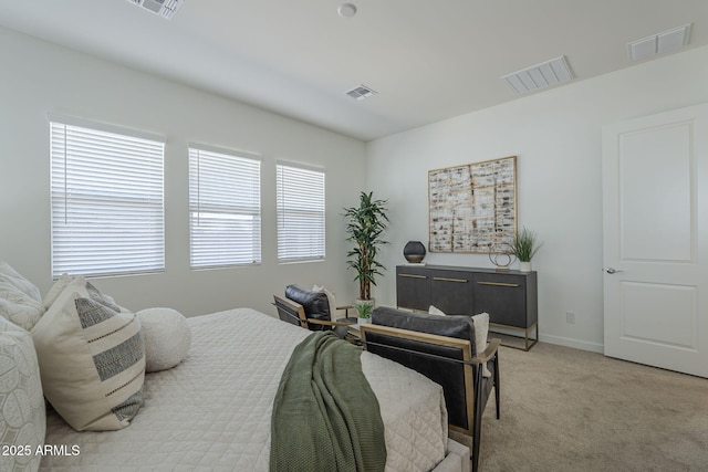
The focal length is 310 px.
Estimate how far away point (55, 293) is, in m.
1.462
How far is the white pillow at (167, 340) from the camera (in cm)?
159.8
